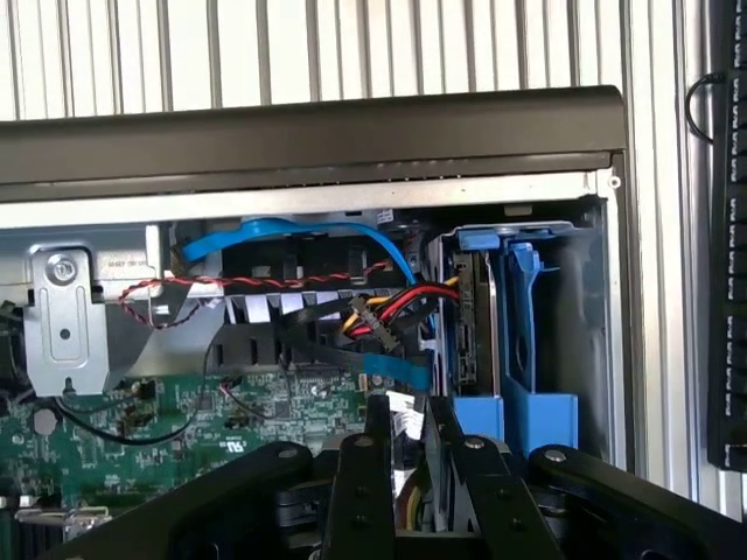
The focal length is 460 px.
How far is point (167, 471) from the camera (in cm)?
35.3
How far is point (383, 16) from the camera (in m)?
0.361
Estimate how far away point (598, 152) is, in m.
0.186
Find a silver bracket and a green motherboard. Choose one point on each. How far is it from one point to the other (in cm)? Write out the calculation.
Silver bracket: pixel (63, 323), depth ≈ 26.7 cm
Green motherboard: pixel (309, 407), depth ≈ 34.9 cm
Offset in the image plane ≈ 15.1 cm
Depth offset = 34.9 − 26.7 = 8.2 cm
Distance = √(offset in the image plane² + depth offset²) = √(15.1² + 8.2²) = 17.2 cm
